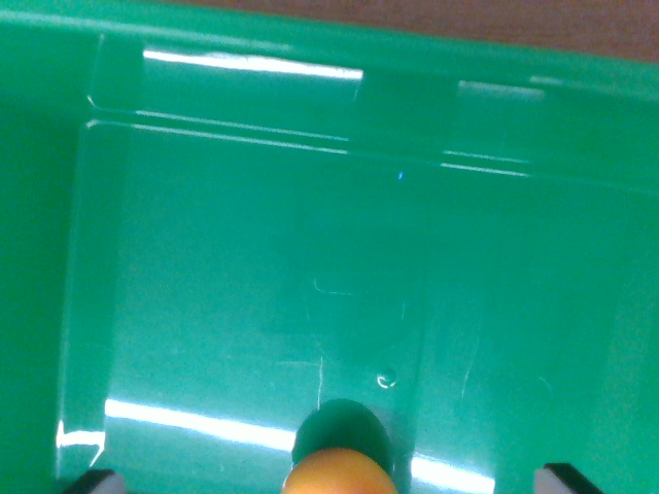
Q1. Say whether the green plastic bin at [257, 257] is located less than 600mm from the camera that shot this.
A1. yes

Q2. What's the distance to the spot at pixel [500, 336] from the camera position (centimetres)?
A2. approx. 32.5cm

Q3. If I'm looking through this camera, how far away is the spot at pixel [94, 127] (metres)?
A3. approx. 0.321m

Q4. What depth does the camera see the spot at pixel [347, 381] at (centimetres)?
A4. approx. 33.1cm

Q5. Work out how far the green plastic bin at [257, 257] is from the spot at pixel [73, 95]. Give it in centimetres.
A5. approx. 11.4cm

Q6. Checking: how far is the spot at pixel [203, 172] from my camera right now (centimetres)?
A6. approx. 32.0cm

